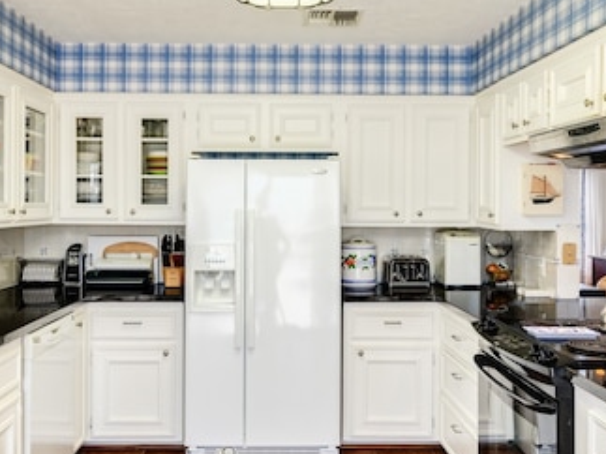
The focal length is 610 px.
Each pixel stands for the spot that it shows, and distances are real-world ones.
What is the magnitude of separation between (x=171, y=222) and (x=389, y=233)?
4.65ft

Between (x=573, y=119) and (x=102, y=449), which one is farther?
(x=102, y=449)

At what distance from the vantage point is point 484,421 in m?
2.71

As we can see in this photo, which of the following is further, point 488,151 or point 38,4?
point 488,151

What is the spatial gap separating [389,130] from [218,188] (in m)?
1.16

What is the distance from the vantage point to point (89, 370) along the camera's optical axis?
134 inches

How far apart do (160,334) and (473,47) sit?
2.55 meters

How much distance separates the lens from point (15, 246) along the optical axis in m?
3.79

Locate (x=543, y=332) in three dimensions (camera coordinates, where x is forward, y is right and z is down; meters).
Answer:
(2.47, 0.95, 0.42)

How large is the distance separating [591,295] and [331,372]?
182 cm

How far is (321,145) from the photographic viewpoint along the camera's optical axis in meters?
3.71

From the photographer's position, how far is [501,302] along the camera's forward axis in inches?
129

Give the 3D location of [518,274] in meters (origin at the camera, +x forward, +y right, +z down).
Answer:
(3.89, 1.35, 0.30)

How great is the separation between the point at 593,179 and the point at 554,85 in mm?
7759

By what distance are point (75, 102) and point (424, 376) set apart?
2.62m

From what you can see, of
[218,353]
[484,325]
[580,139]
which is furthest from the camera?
[218,353]

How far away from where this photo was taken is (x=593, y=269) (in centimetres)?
799

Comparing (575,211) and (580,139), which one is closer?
(580,139)

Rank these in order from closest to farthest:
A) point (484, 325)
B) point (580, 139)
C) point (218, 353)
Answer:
1. point (580, 139)
2. point (484, 325)
3. point (218, 353)

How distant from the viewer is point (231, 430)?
3328 millimetres

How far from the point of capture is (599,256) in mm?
8689

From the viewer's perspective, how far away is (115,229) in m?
3.94

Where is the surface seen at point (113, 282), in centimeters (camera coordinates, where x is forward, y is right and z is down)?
(360, -112, 32)
